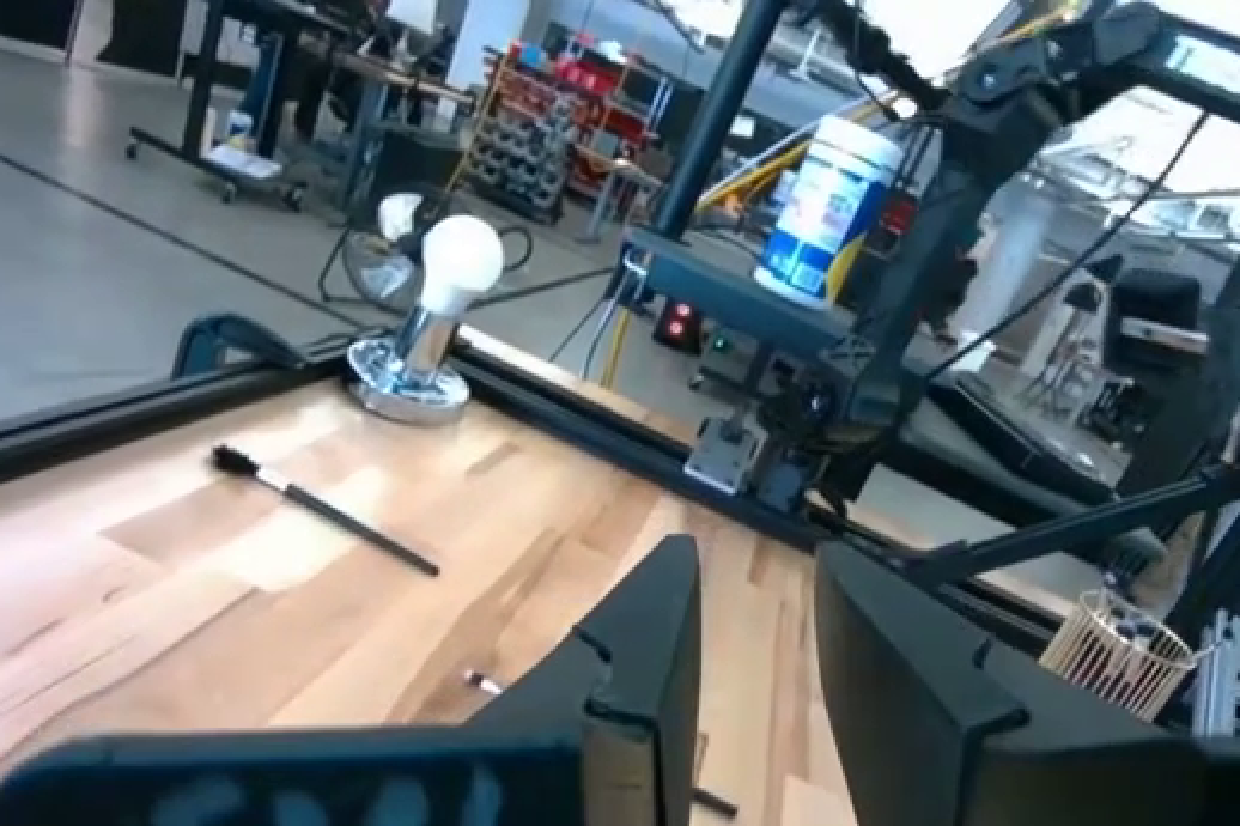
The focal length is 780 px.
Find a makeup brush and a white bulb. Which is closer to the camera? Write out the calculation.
Makeup brush: pixel (228, 458), depth ~ 44.6 cm
White bulb: pixel (463, 247), depth ~ 56.5 cm
Depths: 44.6 < 56.5
Closer to the camera: makeup brush
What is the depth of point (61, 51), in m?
4.289
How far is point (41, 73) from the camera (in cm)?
434.2
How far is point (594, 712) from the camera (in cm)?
6.1
